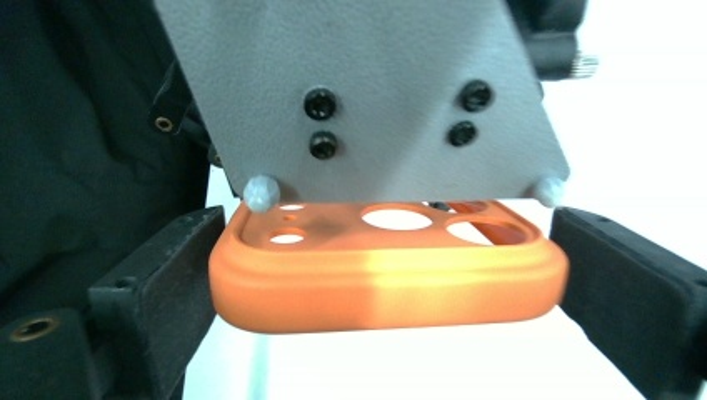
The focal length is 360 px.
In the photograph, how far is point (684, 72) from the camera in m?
0.283

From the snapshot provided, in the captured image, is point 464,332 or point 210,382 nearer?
point 210,382

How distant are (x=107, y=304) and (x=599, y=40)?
345 millimetres

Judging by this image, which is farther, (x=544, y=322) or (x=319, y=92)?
(x=544, y=322)

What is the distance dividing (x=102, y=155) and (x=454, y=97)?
0.925 ft

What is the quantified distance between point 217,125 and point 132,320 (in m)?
0.044

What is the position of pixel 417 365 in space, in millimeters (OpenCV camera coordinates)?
(45, 115, 250)

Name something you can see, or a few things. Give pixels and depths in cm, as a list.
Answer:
- grey plate [359, 92]: 5.0 cm

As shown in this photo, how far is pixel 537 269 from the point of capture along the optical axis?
0.220 feet

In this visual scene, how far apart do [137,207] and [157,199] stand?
0.016 meters

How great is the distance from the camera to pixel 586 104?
0.894 feet

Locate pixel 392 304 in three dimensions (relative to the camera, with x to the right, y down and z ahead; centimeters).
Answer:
(0.7, 1.9, 6.6)

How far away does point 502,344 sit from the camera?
257 mm

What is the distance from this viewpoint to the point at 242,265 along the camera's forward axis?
6.7cm

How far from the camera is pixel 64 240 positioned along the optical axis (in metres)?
0.244

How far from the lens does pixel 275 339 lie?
0.239 m

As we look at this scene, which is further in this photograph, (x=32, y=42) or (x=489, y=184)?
(x=32, y=42)

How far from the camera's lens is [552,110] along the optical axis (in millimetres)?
269
